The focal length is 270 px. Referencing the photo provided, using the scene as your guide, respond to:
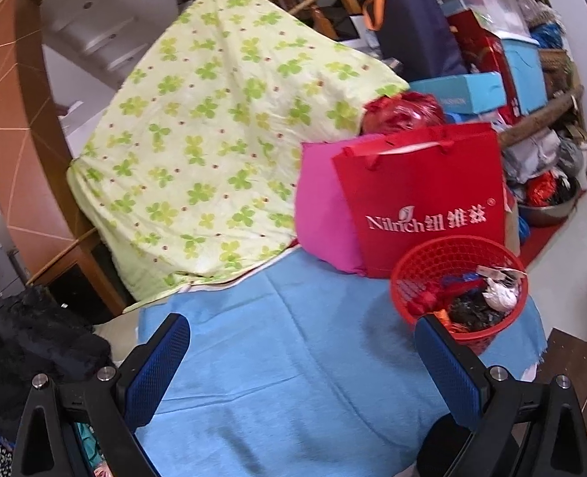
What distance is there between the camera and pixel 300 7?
1054 mm

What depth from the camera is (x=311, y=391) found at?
17.65 inches

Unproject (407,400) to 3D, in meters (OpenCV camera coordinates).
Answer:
(0.187, 0.266, 0.358)

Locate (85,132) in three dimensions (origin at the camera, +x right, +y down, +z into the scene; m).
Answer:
(-3.409, -1.727, 3.186)

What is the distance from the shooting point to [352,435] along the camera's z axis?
339 mm

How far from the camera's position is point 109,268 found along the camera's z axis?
1.073 metres

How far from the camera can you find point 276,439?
14.90 inches

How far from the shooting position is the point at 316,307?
0.666m

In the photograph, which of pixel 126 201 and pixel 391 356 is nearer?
pixel 391 356

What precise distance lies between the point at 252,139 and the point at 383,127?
0.675 m

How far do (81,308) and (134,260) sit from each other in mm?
374

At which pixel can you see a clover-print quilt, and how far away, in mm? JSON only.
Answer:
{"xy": [222, 125], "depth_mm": 1108}

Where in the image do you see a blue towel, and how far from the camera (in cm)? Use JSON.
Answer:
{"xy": [300, 359], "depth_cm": 53.3}

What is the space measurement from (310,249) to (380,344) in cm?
43.3

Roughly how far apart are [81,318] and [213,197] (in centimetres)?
81.1

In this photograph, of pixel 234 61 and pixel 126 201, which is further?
pixel 126 201

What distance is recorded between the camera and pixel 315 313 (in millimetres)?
649

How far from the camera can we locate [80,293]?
936 millimetres

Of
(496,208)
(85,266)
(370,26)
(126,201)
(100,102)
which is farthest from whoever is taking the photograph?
(100,102)
